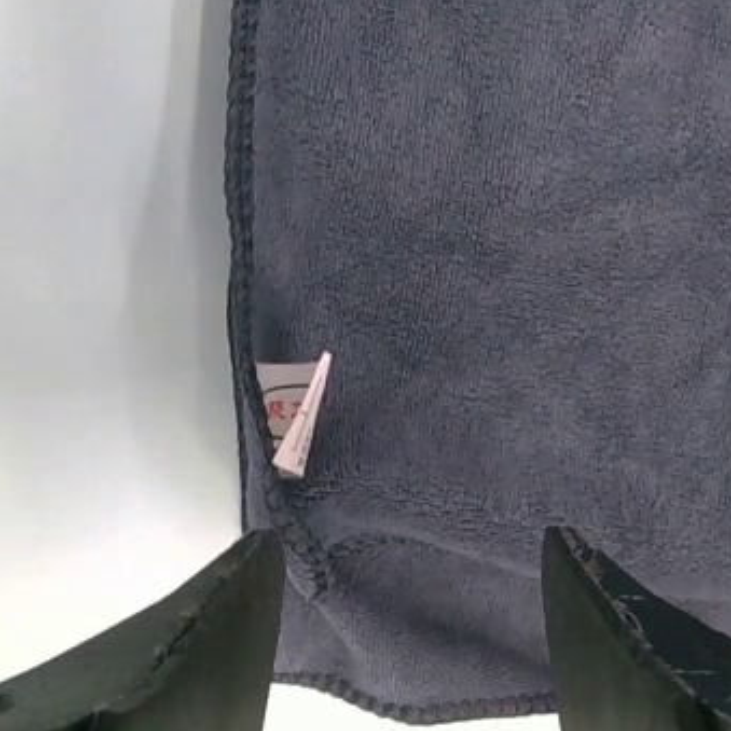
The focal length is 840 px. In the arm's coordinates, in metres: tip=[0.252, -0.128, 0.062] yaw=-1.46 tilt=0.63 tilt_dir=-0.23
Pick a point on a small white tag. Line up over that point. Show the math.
Small white tag: at (290, 460)
Spot straight below the gripper: (369, 485)
Gap right in the image ≈ -0.017 m
Gap up in the image ≈ 0.009 m
Image right, in the arm's axes = (cos(yaw), sin(yaw)) = (cos(-1.46), sin(-1.46)) = (0.111, -0.994)
Image up, in the arm's axes = (-sin(yaw), cos(yaw)) = (0.994, 0.111)
Move = gap right × image right + gap up × image up = -0.017 × (0.111, -0.994) + 0.009 × (0.994, 0.111) = (0.007, 0.018) m
Target = tip + move = (0.252, -0.128) + (0.007, 0.018) = (0.259, -0.110) m
Length of the move = √(0.007² + 0.018²) = 0.019 m
Lined up before the move (within 0.02 m)? 0.019 < 0.02, so yes
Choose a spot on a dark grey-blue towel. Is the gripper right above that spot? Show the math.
Dark grey-blue towel: at (682, 236)
Spot straight below the gripper: (369, 485)
Gap right in the image ≈ 0.071 m
Gap up in the image ≈ 0.050 m
Image right, in the arm's axes = (cos(yaw), sin(yaw)) = (cos(-1.46), sin(-1.46)) = (0.111, -0.994)
Image up, in the arm's axes = (-sin(yaw), cos(yaw)) = (0.994, 0.111)
Move = gap right × image right + gap up × image up = 0.071 × (0.111, -0.994) + 0.050 × (0.994, 0.111) = (0.058, -0.065) m
Target = tip + move = (0.252, -0.128) + (0.058, -0.065) = (0.310, -0.193) m
Length of the move = √(0.058² + (-0.065)²) = 0.087 m
Lined up (within 0.02 m)? 0.087 ≥ 0.02, so no
